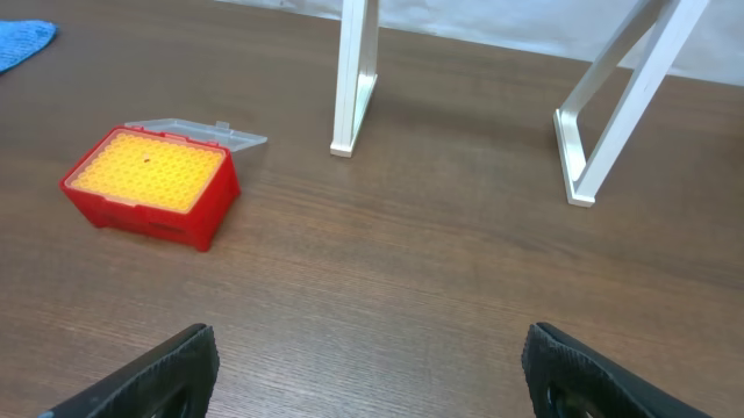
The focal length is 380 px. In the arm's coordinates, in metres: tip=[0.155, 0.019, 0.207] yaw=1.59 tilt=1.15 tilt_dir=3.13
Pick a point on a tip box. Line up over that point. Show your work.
Tip box: pixel (152, 185)
Spot straight below the gripper: below the picture
Error right in the picture ≈ -0.186 m
Error up in the picture ≈ 0.184 m
Picture right, in the arm's axes = (cos(yaw), sin(yaw)) = (cos(1.59), sin(1.59)) = (-0.019, 1.000)
Picture up, in the arm's axes = (-sin(yaw), cos(yaw)) = (-1.000, -0.019)
Move = error right × picture right + error up × picture up = -0.186 × (-0.019, 1.000) + 0.184 × (-1.000, -0.019) = (-0.180, -0.189) m
Goal = tip + move = (0.155, 0.019) + (-0.180, -0.189) = (-0.025, -0.170) m
Distance to move = √((-0.180)² + (-0.189)²) = 0.261 m
Already lined up (within 0.02 m)? 0.261 ≥ 0.02, so no
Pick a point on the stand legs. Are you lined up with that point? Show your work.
Stand legs: pixel (353, 80)
Spot straight below the gripper: below the picture
Error right in the picture ≈ -0.013 m
Error up in the picture ≈ 0.319 m
Picture right, in the arm's axes = (cos(yaw), sin(yaw)) = (cos(1.59), sin(1.59)) = (-0.019, 1.000)
Picture up, in the arm's axes = (-sin(yaw), cos(yaw)) = (-1.000, -0.019)
Move = error right × picture right + error up × picture up = -0.013 × (-0.019, 1.000) + 0.319 × (-1.000, -0.019) = (-0.319, -0.019) m
Goal = tip + move = (0.155, 0.019) + (-0.319, -0.019) = (-0.164, 0.000) m
Distance to move = √((-0.319)² + (-0.019)²) = 0.320 m
Lined up (within 0.02 m)? 0.320 ≥ 0.02, so no
